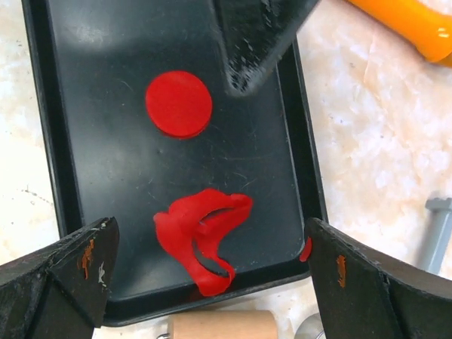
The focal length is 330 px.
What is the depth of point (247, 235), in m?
0.324
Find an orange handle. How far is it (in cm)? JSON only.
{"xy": [440, 34], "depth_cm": 34.2}
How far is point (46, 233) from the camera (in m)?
0.281
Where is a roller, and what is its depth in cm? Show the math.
Pixel: (211, 335)
Edges: (159, 336), (277, 335)
Size in the image = sqrt((277 - 159)^2 + (336 - 335)^2) = 118 px
Physical size: about 10.7 cm
Depth = focal length * physical size / size in the image = 330 * 10.7 / 118 = 29.9 cm
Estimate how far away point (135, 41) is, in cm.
30.6
